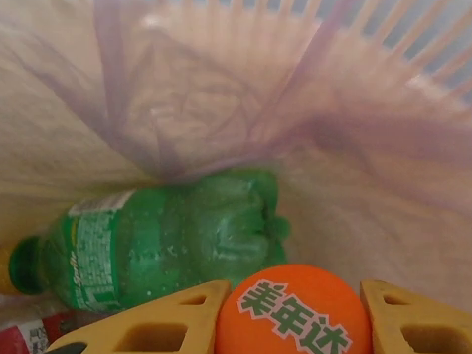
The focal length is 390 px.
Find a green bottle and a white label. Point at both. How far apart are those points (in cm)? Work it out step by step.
Green bottle: pixel (122, 250), depth ≈ 17.6 cm
White label: pixel (113, 202), depth ≈ 19.1 cm
Difference in the image plane ≈ 2.3 cm
Depth difference = 19.1 - 17.6 = 1.5 cm
Total distance = sqrt(difference in the image plane^2 + depth difference^2) = sqrt(2.3^2 + 1.5^2) = 2.7 cm
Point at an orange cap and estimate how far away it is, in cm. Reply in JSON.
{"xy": [294, 329], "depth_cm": 6.1}
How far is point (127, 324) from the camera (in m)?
0.07
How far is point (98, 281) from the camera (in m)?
0.17
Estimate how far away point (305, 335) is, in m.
0.06
